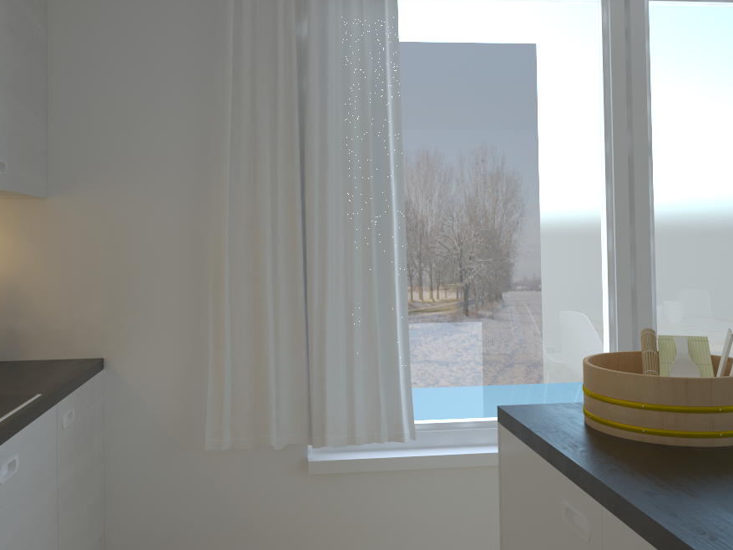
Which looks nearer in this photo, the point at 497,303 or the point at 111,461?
the point at 111,461

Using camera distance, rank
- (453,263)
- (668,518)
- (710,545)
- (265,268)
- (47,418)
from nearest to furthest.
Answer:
(710,545) < (668,518) < (47,418) < (265,268) < (453,263)

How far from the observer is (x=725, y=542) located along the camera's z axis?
1.06m

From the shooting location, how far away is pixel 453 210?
3020mm

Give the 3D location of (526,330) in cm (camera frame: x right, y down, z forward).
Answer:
(66, 23, 308)

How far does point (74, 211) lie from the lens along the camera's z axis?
2.75 meters

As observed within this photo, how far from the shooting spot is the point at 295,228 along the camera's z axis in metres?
2.76

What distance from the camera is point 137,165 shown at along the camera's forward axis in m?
2.77

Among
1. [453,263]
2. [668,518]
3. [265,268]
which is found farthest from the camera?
[453,263]

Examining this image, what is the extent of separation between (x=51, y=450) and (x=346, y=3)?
185 centimetres

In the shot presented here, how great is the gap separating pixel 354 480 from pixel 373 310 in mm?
675

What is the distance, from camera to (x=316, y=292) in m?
2.76

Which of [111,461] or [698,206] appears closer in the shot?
[111,461]

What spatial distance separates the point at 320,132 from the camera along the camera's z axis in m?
2.77

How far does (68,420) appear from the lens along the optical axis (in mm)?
2341

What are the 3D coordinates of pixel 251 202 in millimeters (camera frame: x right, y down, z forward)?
(-432, -272, 2765)

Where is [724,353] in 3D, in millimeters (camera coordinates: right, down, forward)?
(843, 182, 1773)

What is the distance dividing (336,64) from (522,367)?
56.4 inches

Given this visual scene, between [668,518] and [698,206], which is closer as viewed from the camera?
[668,518]

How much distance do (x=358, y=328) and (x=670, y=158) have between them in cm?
153

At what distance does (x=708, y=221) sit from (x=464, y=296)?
1.11 meters

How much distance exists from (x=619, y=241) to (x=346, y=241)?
1165 mm

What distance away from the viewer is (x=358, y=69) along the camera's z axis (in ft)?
9.12
